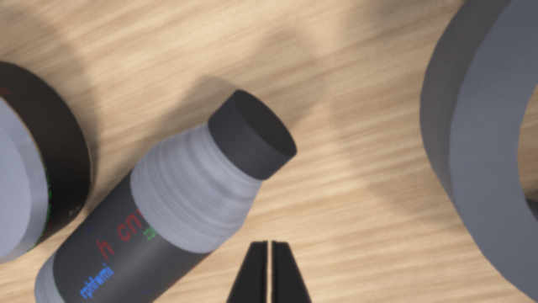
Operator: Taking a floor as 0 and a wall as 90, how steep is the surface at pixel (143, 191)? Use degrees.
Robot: 32
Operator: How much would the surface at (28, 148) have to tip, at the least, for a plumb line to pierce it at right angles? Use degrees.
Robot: 45
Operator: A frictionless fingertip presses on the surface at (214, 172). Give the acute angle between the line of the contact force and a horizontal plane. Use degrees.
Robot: 68
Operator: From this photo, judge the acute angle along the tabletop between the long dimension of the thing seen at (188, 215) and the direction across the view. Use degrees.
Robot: 45
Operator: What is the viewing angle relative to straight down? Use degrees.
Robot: 21
